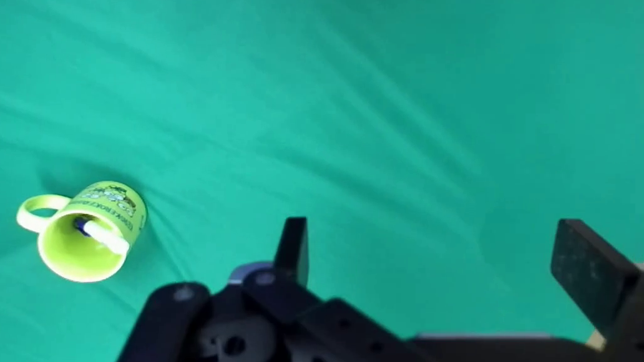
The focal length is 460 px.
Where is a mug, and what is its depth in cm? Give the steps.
Position in the image: (108, 205)
Edges: (77, 195), (96, 281)
Size in the image = √((96 − 77)² + (281 − 195)²) = 88 px
True size ≈ 9.7 cm
Distance from the camera = focal length × true size / size in the image = 460 × 9.7 / 88 = 50.7 cm
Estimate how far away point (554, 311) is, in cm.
74.5
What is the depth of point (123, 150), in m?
0.559
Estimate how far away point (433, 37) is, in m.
0.574
